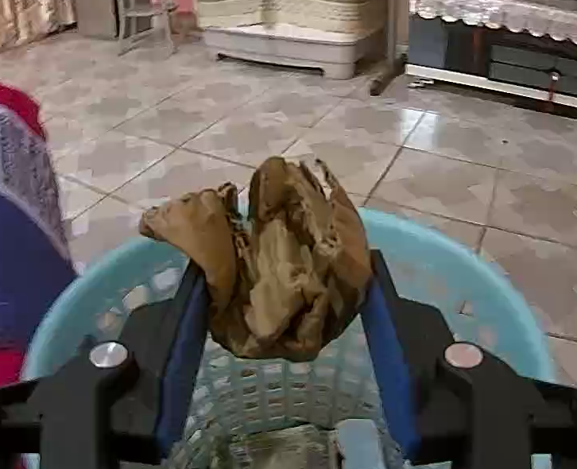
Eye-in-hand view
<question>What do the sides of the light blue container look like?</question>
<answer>They have a grid of small holes all over them.</answer>
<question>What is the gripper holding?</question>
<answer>A crumpled piece of brown paper</answer>
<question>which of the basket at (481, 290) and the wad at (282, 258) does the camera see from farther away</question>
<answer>The basket.</answer>
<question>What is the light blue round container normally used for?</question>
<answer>Holding items or rubbish</answer>
